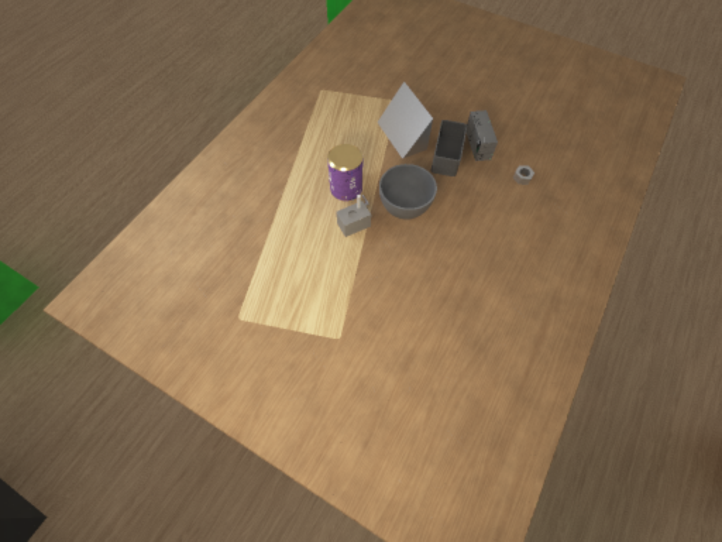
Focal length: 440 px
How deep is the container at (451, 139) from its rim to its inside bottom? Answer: Approximately 5.2 cm.
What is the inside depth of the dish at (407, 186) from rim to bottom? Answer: Approximately 4.9 cm.
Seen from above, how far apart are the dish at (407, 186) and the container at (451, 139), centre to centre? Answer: Approximately 17.1 cm.
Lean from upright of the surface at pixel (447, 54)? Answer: Approximately 90°.
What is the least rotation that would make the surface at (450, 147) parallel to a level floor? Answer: Approximately 0°.
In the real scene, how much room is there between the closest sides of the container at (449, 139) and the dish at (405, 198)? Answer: Approximately 4.4 cm.
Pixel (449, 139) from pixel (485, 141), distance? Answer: Approximately 11.0 cm.
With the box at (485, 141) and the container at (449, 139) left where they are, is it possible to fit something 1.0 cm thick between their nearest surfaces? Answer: Yes.
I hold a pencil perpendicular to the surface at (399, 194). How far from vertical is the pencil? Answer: Approximately 0°.
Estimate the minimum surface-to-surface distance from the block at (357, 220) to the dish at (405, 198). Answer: Approximately 4.0 cm.
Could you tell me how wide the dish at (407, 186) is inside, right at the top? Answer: Approximately 11.7 cm.
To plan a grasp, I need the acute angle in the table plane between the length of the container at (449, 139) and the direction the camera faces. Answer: Approximately 13°.
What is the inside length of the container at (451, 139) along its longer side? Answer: Approximately 11.4 cm.
